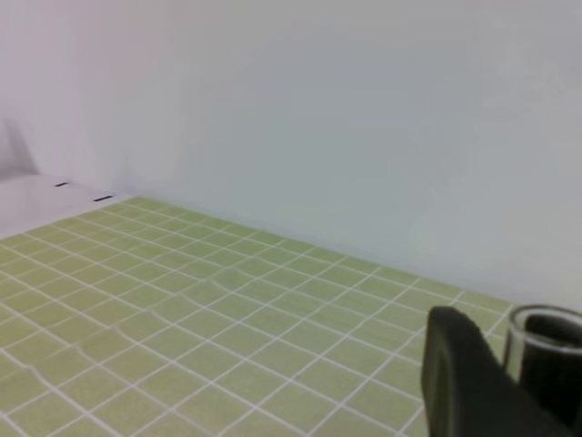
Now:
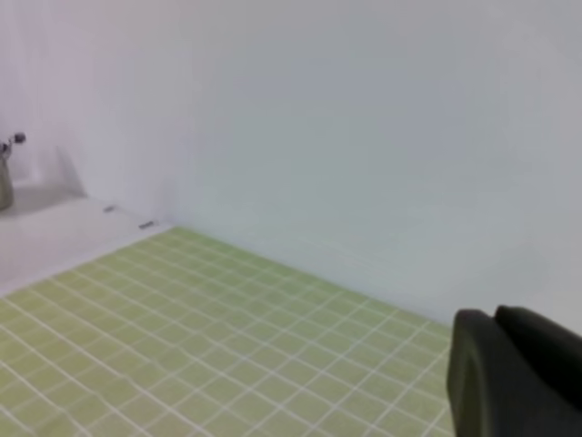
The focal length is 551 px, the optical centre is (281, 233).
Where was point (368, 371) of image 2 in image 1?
[386, 353]
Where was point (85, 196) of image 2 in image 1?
[36, 173]
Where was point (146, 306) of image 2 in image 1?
[82, 280]
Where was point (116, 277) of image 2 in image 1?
[51, 249]
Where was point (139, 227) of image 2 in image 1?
[94, 200]
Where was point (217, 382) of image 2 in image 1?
[165, 373]
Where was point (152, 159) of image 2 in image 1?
[107, 115]
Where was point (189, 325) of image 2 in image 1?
[136, 301]
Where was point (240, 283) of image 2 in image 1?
[210, 252]
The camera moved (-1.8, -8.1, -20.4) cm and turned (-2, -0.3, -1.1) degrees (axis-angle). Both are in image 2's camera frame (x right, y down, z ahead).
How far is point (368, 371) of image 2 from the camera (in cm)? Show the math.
In image 1: (386, 353)
Lens distortion: small
Without the rotation = (386, 353) rotated by (2, 0.3, 1.1) degrees = (386, 335)
Parallax in y = 335 - 371 = -36 px
Pixels from centre = 335 - 233 = 102 px
Depth = (focal length * move down - pixels from centre * move ahead) / parallax = (551 * (-8.1) - 102 * (-20.4)) / (-36) = (-4463.1 - (-2080.8)) / (-36) = -2382.3 / (-36) = 66.2 cm
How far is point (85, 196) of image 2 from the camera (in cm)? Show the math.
In image 1: (36, 173)
Lens distortion: small
Without the rotation = (36, 173) rotated by (2, 0.3, 1.1) degrees = (40, 149)
Parallax in y = 149 - 196 = -47 px
Pixels from centre = 149 - 233 = -84 px
Depth = (focal length * move down - pixels from centre * move ahead) / parallax = (551 * (-8.1) - (-84) * (-20.4)) / (-47) = (-4463.1 - 1713.6) / (-47) = -6176.7 / (-47) = 131.4 cm
